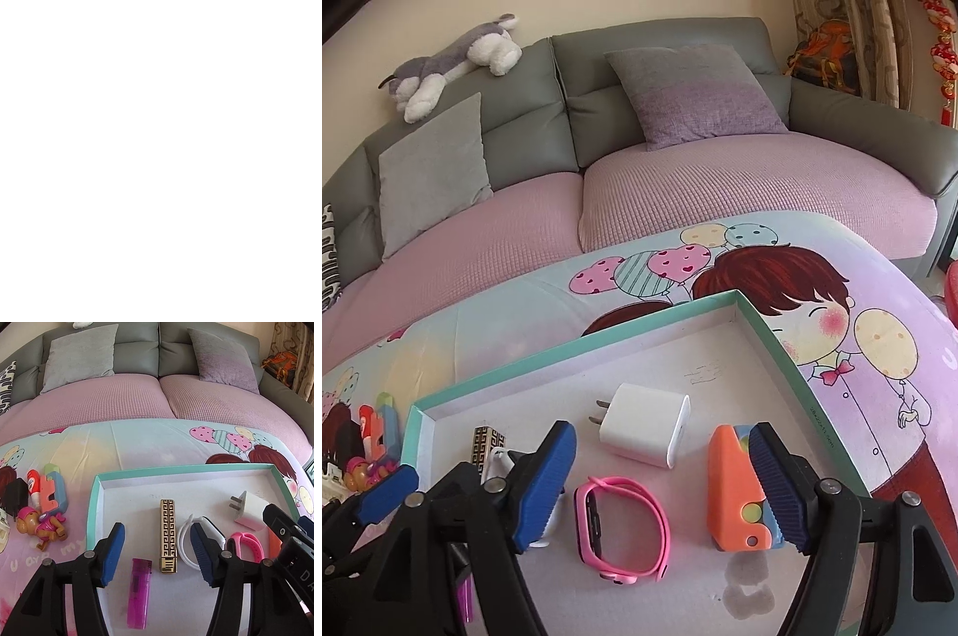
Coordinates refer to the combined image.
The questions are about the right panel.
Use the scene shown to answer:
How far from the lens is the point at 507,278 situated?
0.40 meters

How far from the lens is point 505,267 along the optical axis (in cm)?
41.2

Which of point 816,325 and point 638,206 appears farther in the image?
point 638,206

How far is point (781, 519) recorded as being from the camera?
0.218 ft

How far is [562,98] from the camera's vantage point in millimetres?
753

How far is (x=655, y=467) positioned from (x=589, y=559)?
6.9 cm

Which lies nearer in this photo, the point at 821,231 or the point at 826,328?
the point at 826,328

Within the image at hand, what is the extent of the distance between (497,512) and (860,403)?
202mm

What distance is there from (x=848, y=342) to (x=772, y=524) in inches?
5.69

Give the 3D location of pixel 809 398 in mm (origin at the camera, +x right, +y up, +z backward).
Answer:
(96, -44, -146)

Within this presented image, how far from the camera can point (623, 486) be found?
0.15m

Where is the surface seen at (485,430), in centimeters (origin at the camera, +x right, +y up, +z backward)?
(-11.0, -7.5, -18.0)

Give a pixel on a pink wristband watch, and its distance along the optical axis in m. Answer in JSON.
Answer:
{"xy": [623, 526], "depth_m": 0.140}

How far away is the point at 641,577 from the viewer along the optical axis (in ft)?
0.38

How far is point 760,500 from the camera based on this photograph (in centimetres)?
11.8

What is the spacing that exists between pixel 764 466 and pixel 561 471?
70 mm

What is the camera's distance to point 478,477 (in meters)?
0.13

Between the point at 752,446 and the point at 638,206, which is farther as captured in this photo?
the point at 638,206
